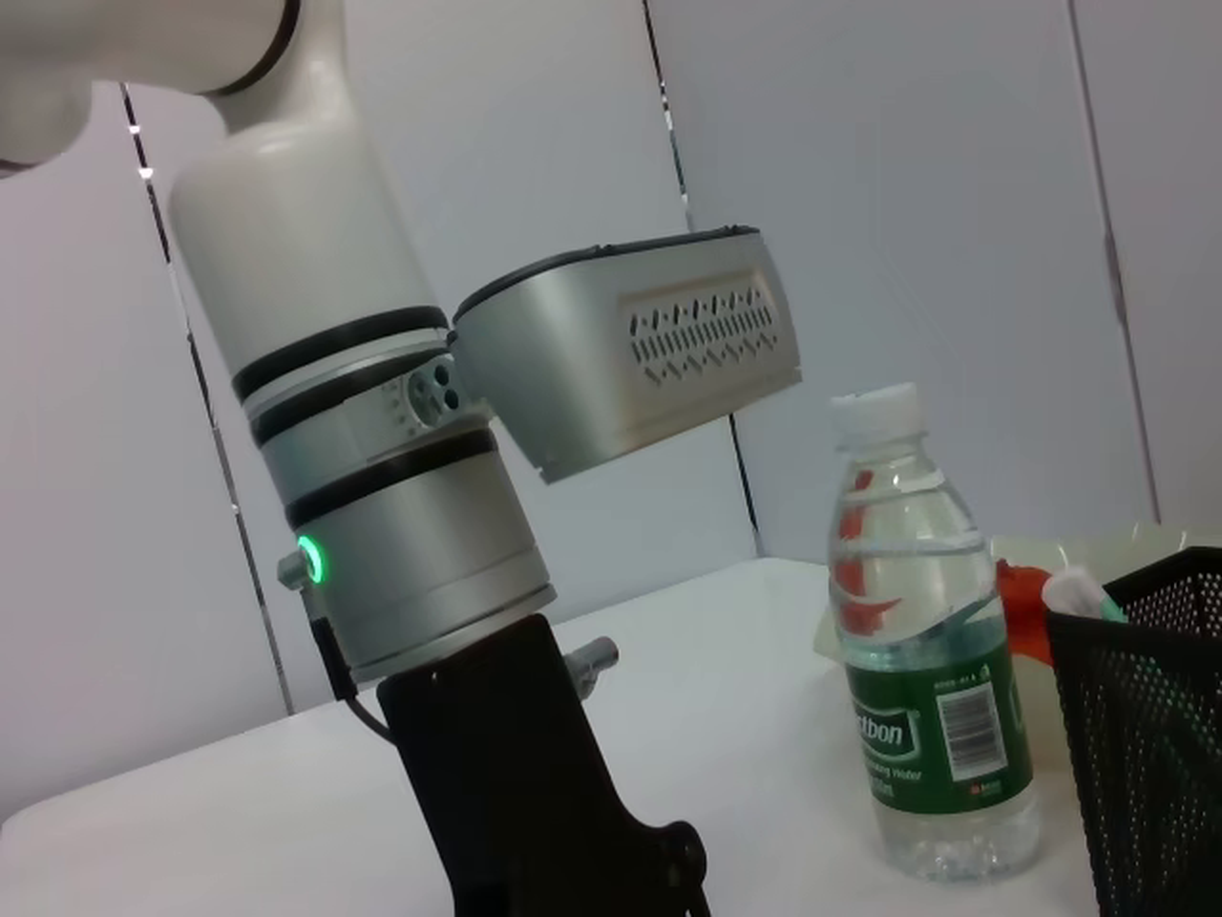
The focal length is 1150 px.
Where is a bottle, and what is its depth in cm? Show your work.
Location: (930, 665)
Edges: (873, 391), (962, 880)
Size in the image = √((962 − 873)² + (880 − 391)²) = 497 px
True size ≈ 17.8 cm
Distance from the camera = focal length × true size ÷ size in the image = 1150 × 17.8 ÷ 497 = 41.2 cm
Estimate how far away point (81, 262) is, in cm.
80.1
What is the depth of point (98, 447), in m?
0.812
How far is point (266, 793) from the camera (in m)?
0.687
